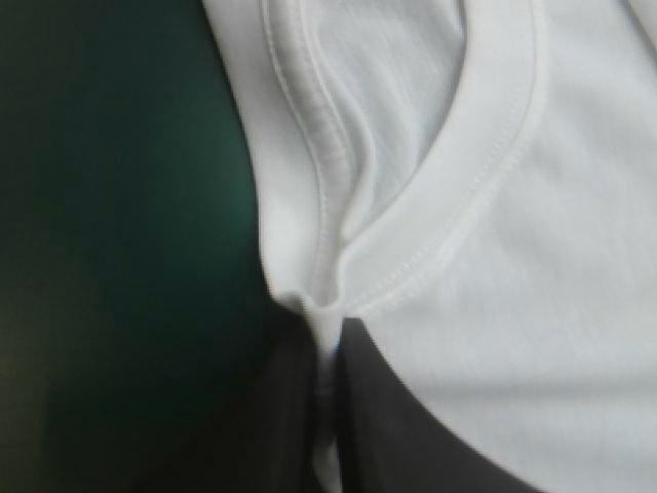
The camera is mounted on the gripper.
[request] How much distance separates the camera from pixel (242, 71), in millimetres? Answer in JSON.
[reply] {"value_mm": 125}
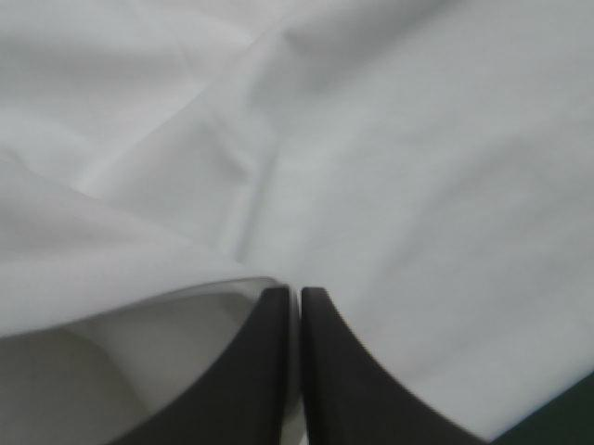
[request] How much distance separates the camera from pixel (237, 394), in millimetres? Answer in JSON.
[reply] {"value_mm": 71}
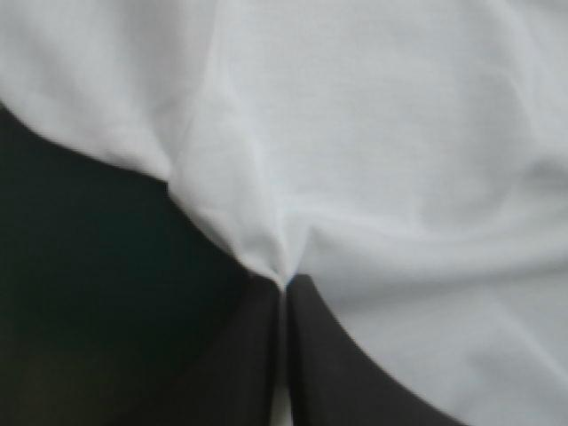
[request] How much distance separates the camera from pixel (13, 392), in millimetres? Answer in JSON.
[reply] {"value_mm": 117}
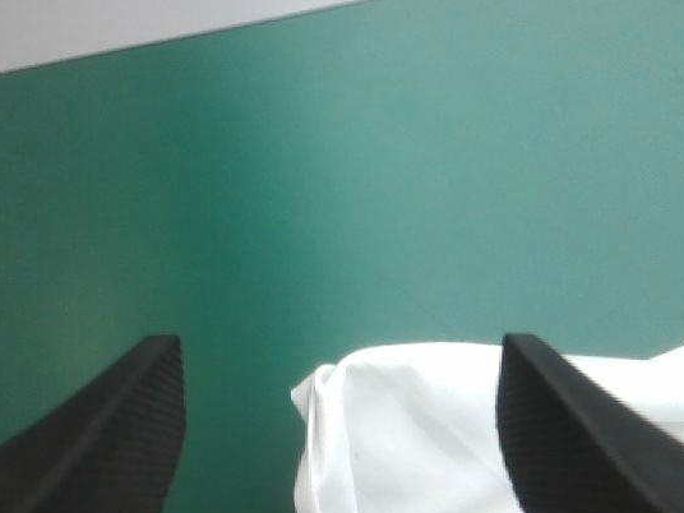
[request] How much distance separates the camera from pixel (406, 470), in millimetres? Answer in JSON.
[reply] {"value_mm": 279}
